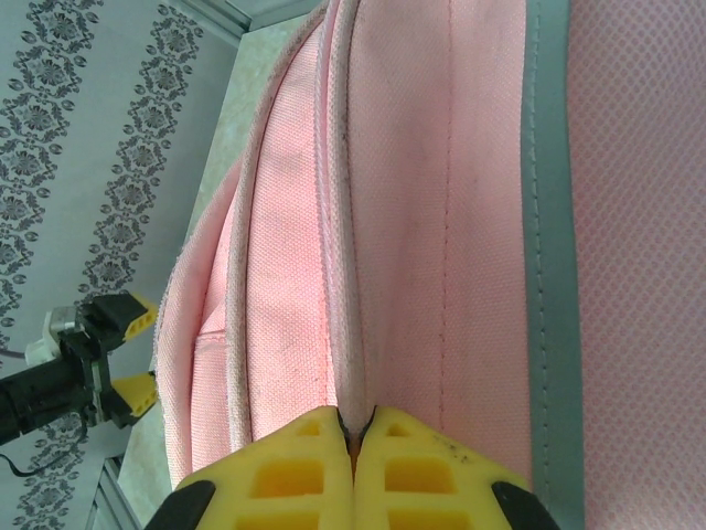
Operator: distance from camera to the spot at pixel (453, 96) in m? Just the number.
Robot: 0.131
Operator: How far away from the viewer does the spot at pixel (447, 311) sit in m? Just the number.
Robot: 0.117
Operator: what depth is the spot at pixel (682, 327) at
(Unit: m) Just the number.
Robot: 0.101
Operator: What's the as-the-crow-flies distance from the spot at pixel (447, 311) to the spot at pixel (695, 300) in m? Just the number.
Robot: 0.058
